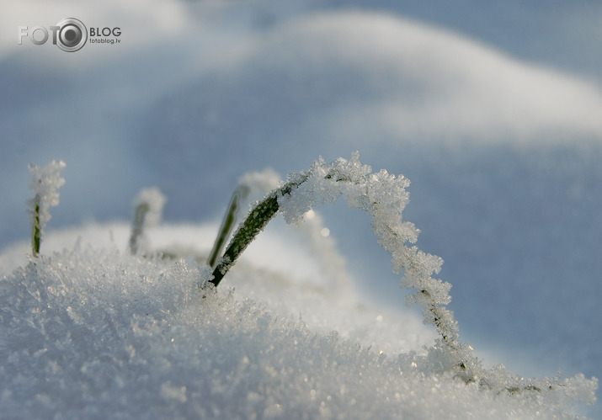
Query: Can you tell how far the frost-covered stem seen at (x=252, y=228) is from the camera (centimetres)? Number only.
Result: 13.0
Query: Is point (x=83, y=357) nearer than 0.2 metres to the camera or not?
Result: Yes
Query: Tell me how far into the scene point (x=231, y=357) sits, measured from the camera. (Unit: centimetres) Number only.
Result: 11.8
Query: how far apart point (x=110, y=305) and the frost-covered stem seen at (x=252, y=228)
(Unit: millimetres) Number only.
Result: 26
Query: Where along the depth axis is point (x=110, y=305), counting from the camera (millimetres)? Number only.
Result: 129
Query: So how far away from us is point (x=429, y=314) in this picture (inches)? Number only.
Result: 5.3
